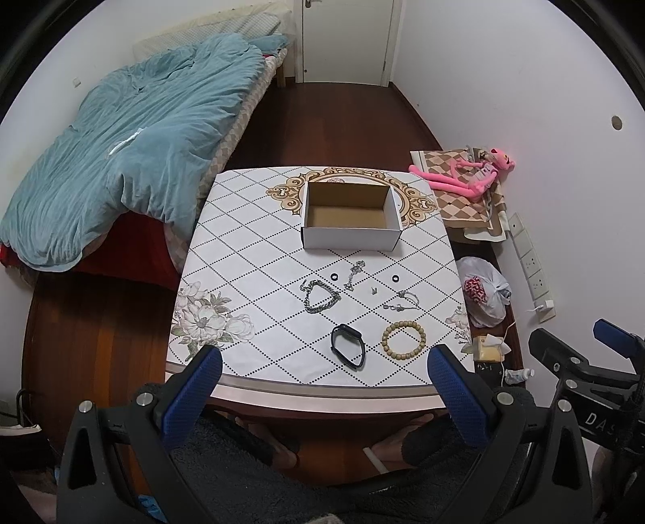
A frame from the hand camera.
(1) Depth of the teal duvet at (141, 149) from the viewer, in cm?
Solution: 39.9 centimetres, roughly.
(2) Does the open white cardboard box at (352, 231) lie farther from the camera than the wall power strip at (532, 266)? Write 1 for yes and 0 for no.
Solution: 0
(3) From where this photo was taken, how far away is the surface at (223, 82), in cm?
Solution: I'd estimate 67.3 centimetres.
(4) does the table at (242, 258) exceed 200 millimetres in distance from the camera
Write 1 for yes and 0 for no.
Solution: 1
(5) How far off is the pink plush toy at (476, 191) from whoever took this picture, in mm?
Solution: Around 780 millimetres.
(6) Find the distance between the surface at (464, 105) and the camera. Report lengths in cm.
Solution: Somewhere near 94.1 centimetres.
